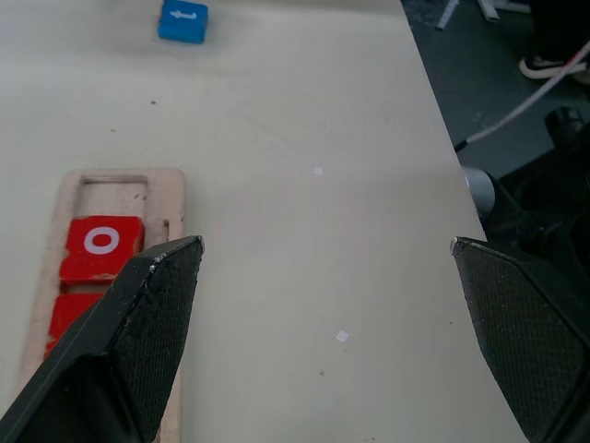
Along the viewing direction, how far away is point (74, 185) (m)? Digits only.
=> 0.181
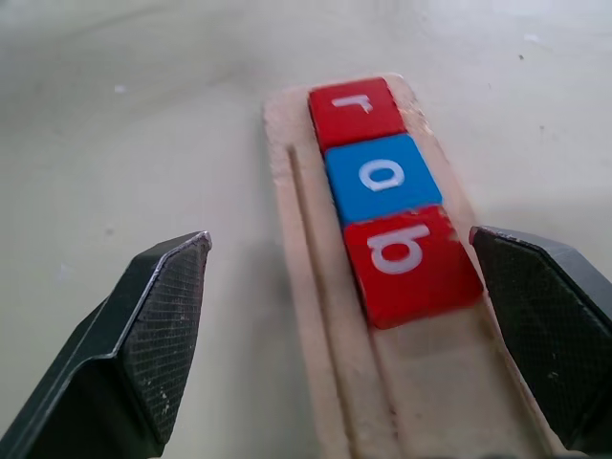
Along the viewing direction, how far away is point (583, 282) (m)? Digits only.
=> 0.065
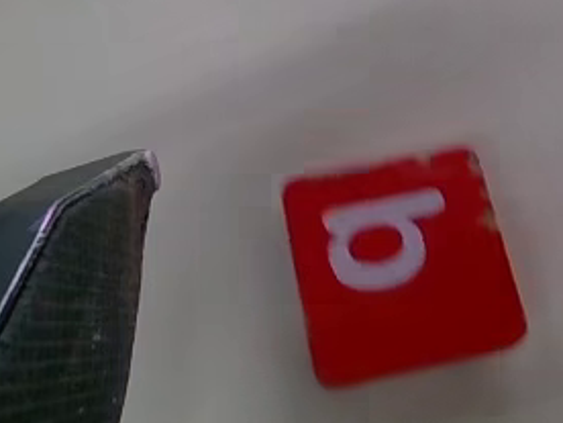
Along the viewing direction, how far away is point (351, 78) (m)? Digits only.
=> 0.136
